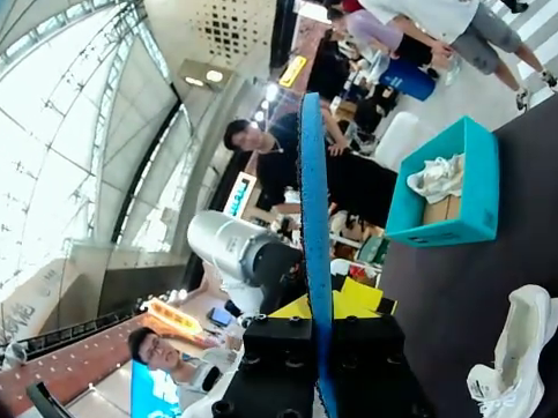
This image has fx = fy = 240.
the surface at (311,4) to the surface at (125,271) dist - 25.4 feet
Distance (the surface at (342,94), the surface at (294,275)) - 17.7 feet
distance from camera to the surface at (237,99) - 20.2 feet
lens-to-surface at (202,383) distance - 2.8 feet
